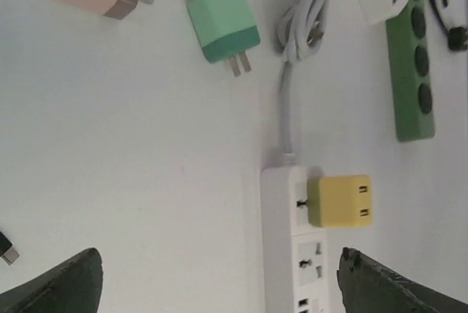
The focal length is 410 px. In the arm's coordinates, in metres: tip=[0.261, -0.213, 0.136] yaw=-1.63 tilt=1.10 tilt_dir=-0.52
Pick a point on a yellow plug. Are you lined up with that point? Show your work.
Yellow plug: at (341, 195)
Going straight down, the gripper lands at: (81, 246)
Gap right in the picture ≈ 0.179 m
Gap up in the picture ≈ 0.035 m
Picture right, in the arm's axes = (cos(yaw), sin(yaw)) = (cos(-1.63), sin(-1.63)) = (-0.059, -0.998)
Picture up, in the arm's axes = (-sin(yaw), cos(yaw)) = (0.998, -0.059)
Move = gap right × picture right + gap up × picture up = 0.179 × (-0.059, -0.998) + 0.035 × (0.998, -0.059) = (0.024, -0.181) m
Goal = tip + move = (0.261, -0.213) + (0.024, -0.181) = (0.285, -0.394) m
Distance to move = √(0.024² + (-0.181)²) = 0.183 m
Lined up (within 0.02 m)? 0.183 ≥ 0.02, so no
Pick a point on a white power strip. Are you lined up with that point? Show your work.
White power strip: at (296, 241)
Going straight down, the gripper lands at: (81, 246)
Gap right in the picture ≈ 0.164 m
Gap up in the picture ≈ 0.000 m
Picture right, in the arm's axes = (cos(yaw), sin(yaw)) = (cos(-1.63), sin(-1.63)) = (-0.059, -0.998)
Picture up, in the arm's axes = (-sin(yaw), cos(yaw)) = (0.998, -0.059)
Move = gap right × picture right + gap up × picture up = 0.164 × (-0.059, -0.998) + 0.000 × (0.998, -0.059) = (-0.010, -0.164) m
Goal = tip + move = (0.261, -0.213) + (-0.010, -0.164) = (0.251, -0.377) m
Distance to move = √((-0.010)² + (-0.164)²) = 0.164 m
Lined up (within 0.02 m)? 0.164 ≥ 0.02, so no
